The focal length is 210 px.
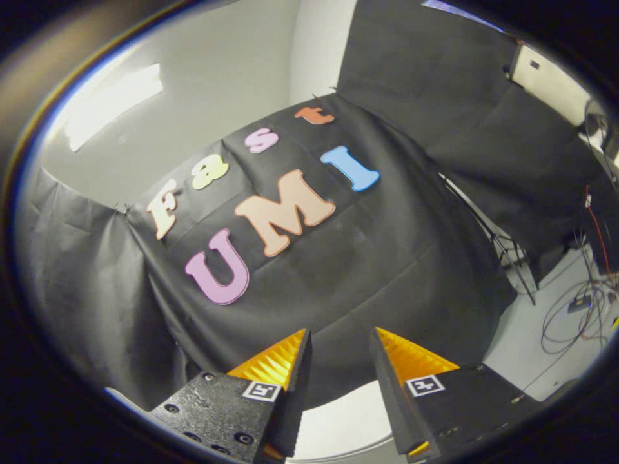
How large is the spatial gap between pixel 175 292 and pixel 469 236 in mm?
1431

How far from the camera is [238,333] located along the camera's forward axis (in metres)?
0.72

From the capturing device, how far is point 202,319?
760mm

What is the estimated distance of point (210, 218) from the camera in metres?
0.95

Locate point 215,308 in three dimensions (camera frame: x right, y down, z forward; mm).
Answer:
(-425, 370, 779)

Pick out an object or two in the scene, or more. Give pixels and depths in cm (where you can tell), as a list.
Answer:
- cloth stand plain white walls [227, 71]
- pale grey floor [523, 354]
- creased black cloth backdrop [349, 270]: 74.9 cm

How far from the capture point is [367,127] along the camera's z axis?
982 millimetres

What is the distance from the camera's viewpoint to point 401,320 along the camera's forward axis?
2.085 ft

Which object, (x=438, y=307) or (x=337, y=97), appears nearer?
(x=438, y=307)

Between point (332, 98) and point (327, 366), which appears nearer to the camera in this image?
point (327, 366)

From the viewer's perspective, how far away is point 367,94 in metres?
1.01

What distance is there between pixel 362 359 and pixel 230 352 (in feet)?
1.77

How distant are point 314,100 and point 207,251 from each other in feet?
4.37

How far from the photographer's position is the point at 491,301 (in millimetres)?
585

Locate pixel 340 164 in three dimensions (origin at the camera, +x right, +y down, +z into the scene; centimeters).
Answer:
(13.7, -36.3, 91.9)

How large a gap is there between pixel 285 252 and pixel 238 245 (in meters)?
0.22

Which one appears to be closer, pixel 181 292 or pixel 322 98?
pixel 181 292

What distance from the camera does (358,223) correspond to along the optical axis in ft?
2.68
